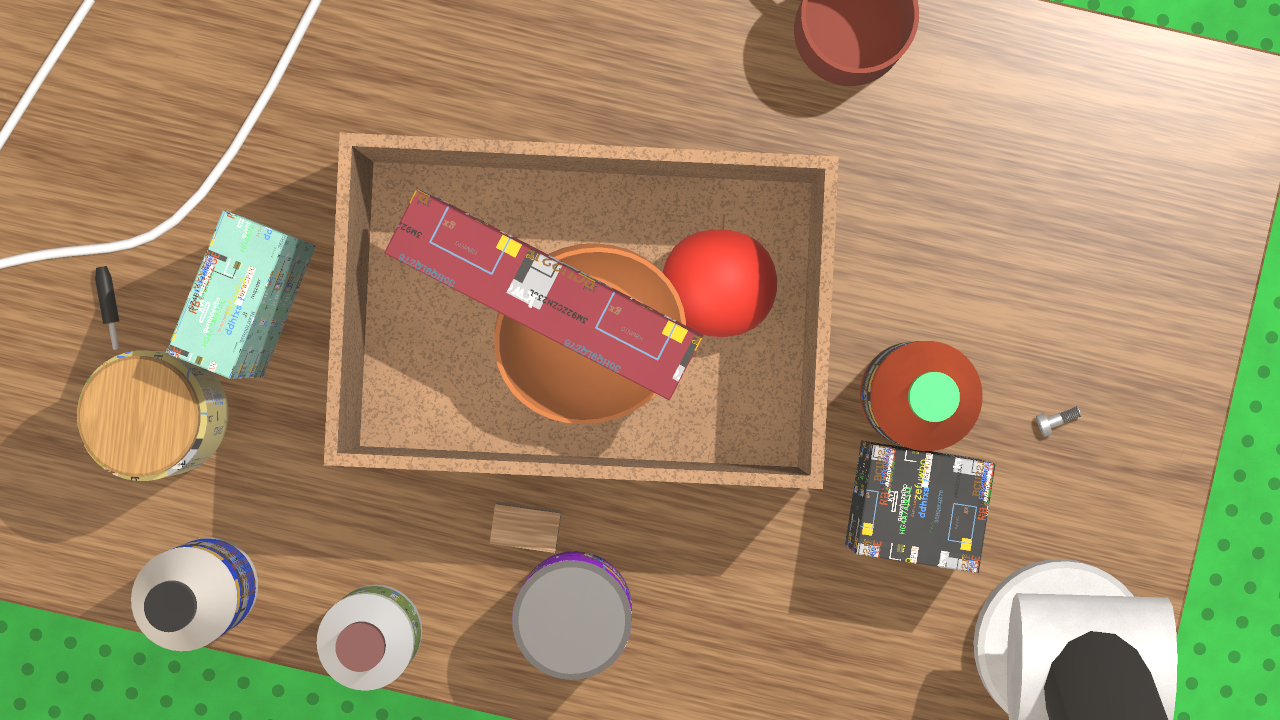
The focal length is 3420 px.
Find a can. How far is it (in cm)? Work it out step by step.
Pixel: (573, 615)
Opposite edges: (572, 551), (572, 679)
Size in the image = 679 - 551 = 128 px
Physical size ≈ 7.9 cm
Depth = focal length × physical size / size in the image = 3420 × 7.9 / 128 = 211.1 cm
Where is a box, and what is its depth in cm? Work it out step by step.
Pixel: (920, 506)
Opposite edges: (911, 562), (928, 451)
Size in the image = √((928 - 911)² + (562 - 451)²) = 112 px
Physical size ≈ 7.0 cm
Depth = focal length × physical size / size in the image = 3420 × 7.0 / 112 = 213.8 cm
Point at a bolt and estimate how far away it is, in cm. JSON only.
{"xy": [1056, 420], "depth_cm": 221.0}
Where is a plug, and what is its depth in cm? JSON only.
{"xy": [107, 301], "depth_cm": 221.1}
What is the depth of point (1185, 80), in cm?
222.1
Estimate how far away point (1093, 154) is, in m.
2.22
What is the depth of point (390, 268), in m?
2.22
